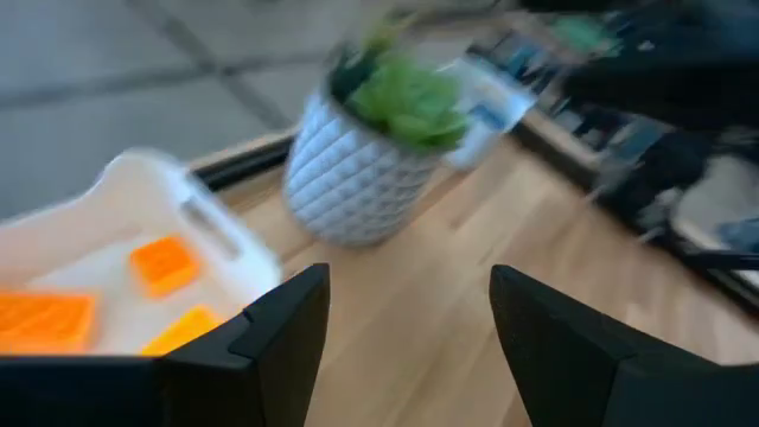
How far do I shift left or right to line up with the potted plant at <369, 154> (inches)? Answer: left by 0.8 inches
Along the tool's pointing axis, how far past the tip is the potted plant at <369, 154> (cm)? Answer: about 19.9 centimeters
